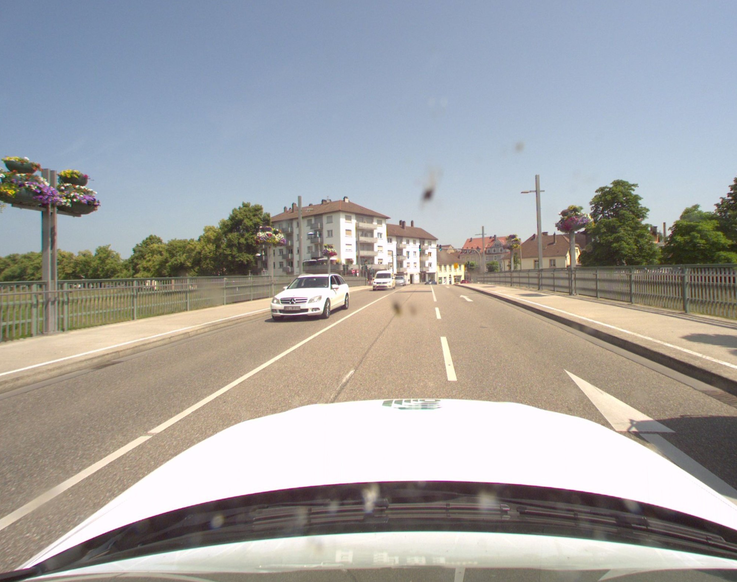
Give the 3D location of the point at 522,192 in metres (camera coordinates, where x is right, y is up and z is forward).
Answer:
(9.52, 5.97, 20.79)

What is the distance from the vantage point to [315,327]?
9.92 meters

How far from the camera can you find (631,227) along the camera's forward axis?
38.8m

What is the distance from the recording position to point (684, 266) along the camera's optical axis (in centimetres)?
4025

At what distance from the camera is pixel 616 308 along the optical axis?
10.4 meters

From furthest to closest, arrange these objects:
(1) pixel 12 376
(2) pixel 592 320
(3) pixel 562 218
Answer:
(3) pixel 562 218
(2) pixel 592 320
(1) pixel 12 376

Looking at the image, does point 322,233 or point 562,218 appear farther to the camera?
point 322,233

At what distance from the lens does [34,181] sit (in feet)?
29.5

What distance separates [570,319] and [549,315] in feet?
5.13

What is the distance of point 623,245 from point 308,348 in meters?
42.7

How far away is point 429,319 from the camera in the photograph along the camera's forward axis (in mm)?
10484

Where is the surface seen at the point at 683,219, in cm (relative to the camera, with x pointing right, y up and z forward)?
(3882, 857, 3958)

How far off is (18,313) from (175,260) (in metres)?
82.0

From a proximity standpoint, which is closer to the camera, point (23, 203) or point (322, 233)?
point (23, 203)

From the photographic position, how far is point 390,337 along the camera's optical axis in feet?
25.8

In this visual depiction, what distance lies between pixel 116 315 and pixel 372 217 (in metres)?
67.5

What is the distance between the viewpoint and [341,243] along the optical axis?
70475 mm

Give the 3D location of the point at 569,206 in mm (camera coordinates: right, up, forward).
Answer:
(9202, 3795, 15182)

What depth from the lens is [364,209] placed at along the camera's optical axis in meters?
78.6

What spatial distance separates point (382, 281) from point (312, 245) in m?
46.6

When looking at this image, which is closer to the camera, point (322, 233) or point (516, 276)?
point (516, 276)

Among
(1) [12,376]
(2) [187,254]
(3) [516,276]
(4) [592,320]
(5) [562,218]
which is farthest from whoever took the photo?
(2) [187,254]

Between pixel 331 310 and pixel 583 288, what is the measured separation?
36.5 ft
